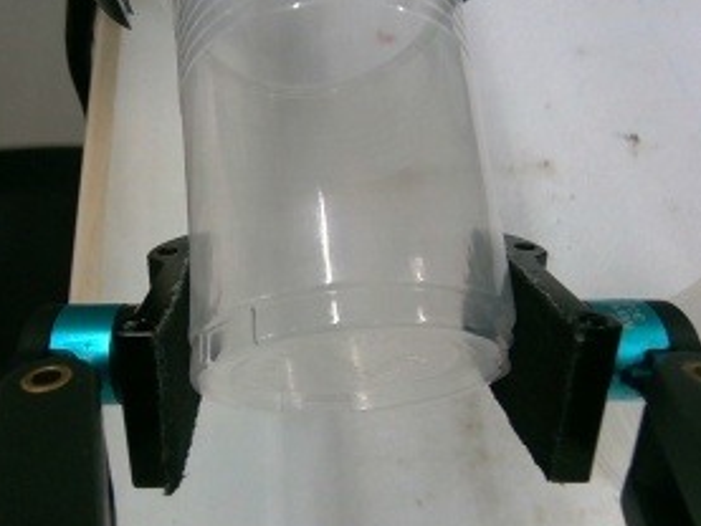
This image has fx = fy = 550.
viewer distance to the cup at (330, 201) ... 0.08 metres
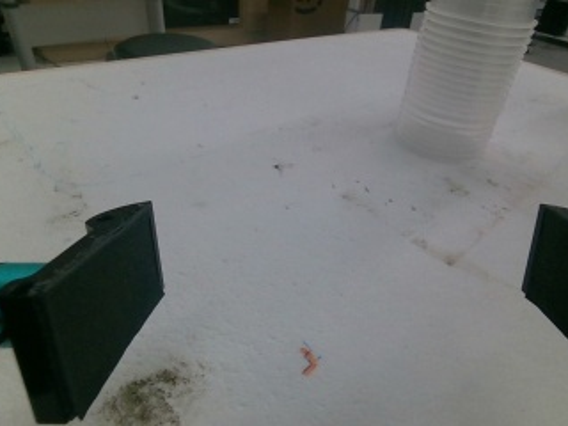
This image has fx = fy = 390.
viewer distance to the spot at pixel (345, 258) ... 0.19 metres
